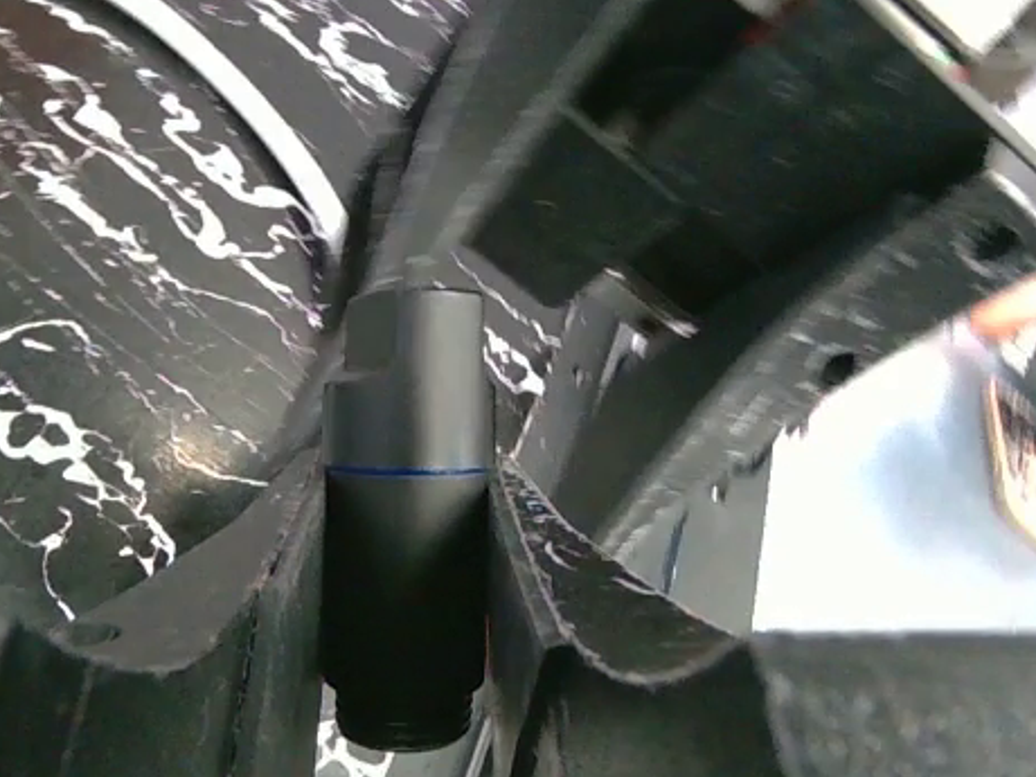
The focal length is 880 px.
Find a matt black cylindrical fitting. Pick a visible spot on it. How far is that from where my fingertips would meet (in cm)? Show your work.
Where the fingertips would meet: pixel (404, 476), depth ≈ 14.9 cm
Matt black cylindrical fitting: pixel (408, 397), depth ≈ 11.8 cm
Forward = object depth - fingertip depth = 11.8 - 14.9 = -3.1 cm
Right of the fingertips ≈ 0.1 cm
Down from the fingertips ≈ -1.5 cm
Straight-line distance = √(forward² + right² + down²) = √((-3.1)² + 0.1² + (-1.5)²) = 3.4 cm
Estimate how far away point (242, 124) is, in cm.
44.8
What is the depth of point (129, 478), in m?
0.328
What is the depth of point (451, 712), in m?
0.120
